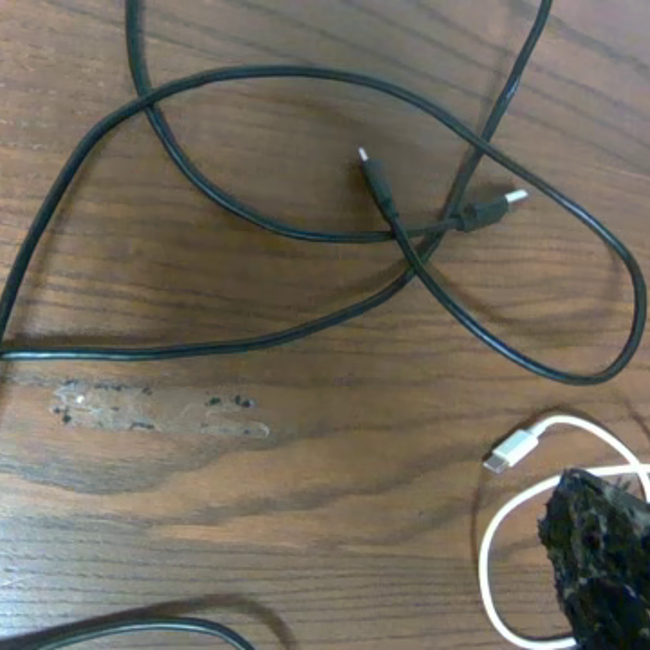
> If the end effector travels 10 centimetres straight along where it's pointed, does it stop short of the small plug at (477,215)? (Y/N)
Y
> does the tool need to go right to center on the small plug at (477,215)
(Y/N)
Y
